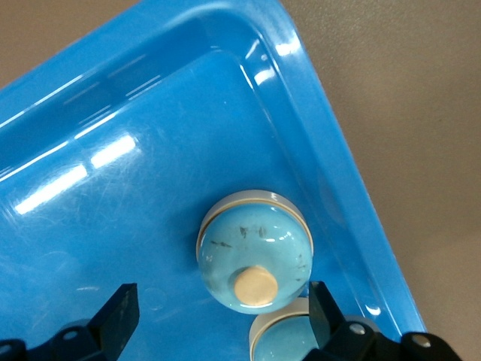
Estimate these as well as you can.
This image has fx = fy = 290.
Query: I'm about to grab the blue bell @ (254, 256). How wide is it?
Result: 6.0 cm
Query: Give me the range from the camera to the blue bell @ (254, 256).
Result: 13.3 cm
Query: So how far is the blue bell @ (254, 256) from the glossy blue plastic tray @ (331, 173)?
Result: 5.1 cm
